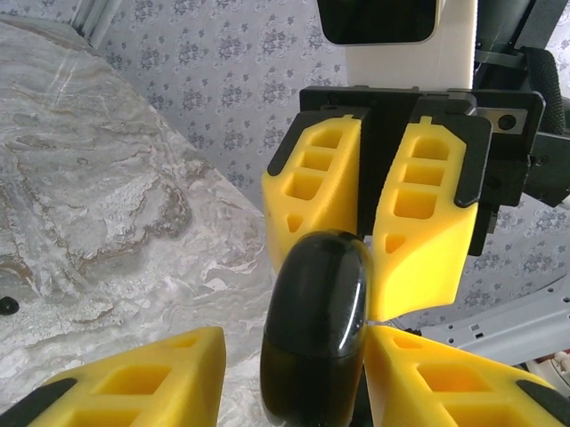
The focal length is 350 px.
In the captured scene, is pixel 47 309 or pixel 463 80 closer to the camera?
pixel 463 80

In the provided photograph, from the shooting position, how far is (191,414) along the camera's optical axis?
0.07 meters

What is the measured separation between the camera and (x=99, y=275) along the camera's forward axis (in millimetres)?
362

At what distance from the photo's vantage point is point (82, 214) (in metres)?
0.39

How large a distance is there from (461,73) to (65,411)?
148mm

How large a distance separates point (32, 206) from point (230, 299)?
25.0 cm

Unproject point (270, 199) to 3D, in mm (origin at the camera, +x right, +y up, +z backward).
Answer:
(-4, 4, -105)

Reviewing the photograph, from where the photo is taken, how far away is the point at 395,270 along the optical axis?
0.266ft

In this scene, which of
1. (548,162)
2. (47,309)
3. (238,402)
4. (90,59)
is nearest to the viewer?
(548,162)

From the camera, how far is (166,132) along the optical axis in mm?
626

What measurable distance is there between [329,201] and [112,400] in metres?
0.07

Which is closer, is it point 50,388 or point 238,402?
point 50,388

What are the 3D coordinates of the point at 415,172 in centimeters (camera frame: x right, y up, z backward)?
(3.9, 1.2, -10.3)

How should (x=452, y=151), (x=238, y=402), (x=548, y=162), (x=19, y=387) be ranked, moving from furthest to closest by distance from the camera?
1. (x=238, y=402)
2. (x=19, y=387)
3. (x=548, y=162)
4. (x=452, y=151)

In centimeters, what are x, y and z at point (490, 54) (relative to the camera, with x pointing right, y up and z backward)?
(10.3, 7.9, -17.3)

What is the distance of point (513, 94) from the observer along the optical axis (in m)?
0.13

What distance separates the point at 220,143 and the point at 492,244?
57.2 centimetres

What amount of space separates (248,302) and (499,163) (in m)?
0.41

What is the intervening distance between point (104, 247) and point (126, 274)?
0.126 ft

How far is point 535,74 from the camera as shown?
171 mm

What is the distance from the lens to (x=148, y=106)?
63.9 cm

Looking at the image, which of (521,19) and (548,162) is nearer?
(521,19)

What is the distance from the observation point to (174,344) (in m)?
0.08
